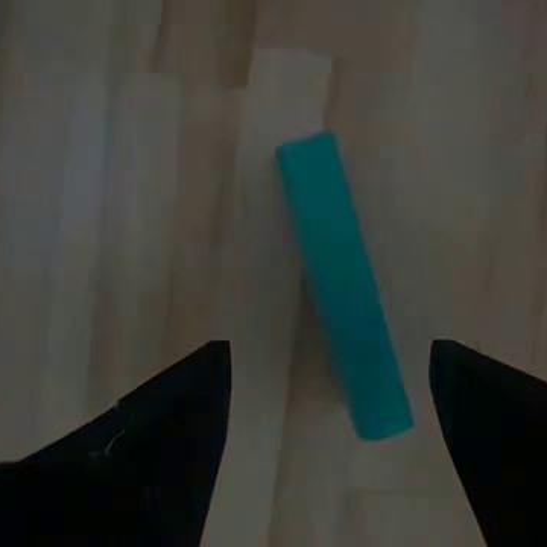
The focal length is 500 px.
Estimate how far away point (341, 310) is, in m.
0.119
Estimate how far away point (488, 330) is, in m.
0.147
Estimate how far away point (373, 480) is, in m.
0.148
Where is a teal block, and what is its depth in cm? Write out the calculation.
Location: (344, 284)
Edge pixels: (300, 139), (386, 437)
Span in the image = √((386 - 300)² + (437 - 139)²) = 310 px
Actual span ≈ 7.5 cm
Depth = focal length · actual span / span in the image = 500 · 7.5 / 310 = 12.1 cm
